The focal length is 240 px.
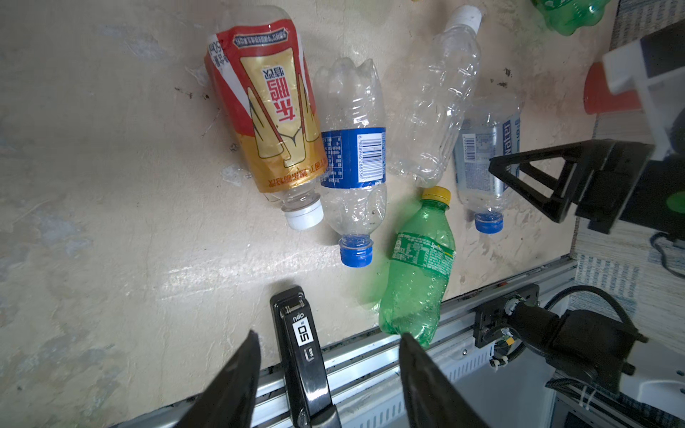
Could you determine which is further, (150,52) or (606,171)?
(606,171)

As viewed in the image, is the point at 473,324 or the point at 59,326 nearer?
the point at 59,326

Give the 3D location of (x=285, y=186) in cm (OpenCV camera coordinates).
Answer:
(-2.9, -1.3, 15.9)

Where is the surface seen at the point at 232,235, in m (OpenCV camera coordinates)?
(-0.080, 0.022, 0.199)

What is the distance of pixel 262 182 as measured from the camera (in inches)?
6.33

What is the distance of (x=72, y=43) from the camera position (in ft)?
0.461

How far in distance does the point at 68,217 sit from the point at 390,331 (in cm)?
27.1

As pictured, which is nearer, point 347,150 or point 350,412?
point 347,150

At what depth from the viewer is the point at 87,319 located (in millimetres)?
164

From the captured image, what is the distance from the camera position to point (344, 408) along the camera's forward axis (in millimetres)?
284

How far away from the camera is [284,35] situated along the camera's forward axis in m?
0.139

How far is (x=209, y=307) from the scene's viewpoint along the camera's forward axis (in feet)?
0.656

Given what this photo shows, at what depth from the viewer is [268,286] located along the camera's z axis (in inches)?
8.69

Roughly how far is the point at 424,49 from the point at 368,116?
0.153m

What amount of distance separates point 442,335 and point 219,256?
0.341 m

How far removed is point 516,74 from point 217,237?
17.67 inches

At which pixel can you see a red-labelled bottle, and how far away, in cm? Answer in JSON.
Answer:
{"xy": [270, 111], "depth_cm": 14.2}

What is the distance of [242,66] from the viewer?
0.132 metres
